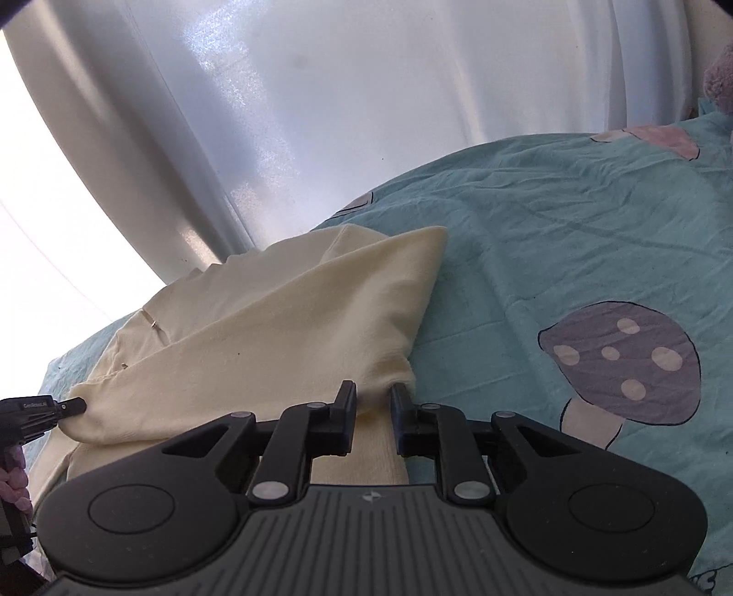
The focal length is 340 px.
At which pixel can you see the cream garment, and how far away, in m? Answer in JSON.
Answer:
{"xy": [275, 330], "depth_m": 0.239}

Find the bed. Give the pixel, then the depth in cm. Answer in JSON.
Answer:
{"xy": [573, 239], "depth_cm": 20.6}

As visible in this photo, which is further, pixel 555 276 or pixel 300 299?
pixel 300 299

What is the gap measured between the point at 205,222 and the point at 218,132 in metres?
0.130

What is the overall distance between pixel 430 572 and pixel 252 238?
0.479 m

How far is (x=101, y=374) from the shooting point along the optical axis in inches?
13.35

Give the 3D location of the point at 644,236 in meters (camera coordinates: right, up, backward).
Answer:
(0.193, 0.052, -0.178)

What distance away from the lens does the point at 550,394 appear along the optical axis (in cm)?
13.9

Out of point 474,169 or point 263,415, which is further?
point 474,169

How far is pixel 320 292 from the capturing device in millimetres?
235

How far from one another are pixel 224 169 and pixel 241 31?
0.592ft

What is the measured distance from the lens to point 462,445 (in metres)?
0.072

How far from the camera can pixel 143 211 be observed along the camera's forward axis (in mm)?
367

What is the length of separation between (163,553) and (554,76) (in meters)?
0.523

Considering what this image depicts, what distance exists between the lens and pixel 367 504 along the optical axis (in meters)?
0.053

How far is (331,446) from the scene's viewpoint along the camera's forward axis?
8.7 centimetres

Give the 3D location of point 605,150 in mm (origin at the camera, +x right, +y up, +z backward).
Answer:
(225, 153, -242)

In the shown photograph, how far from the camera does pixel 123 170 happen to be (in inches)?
12.66

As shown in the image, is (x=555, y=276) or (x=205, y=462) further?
(x=555, y=276)
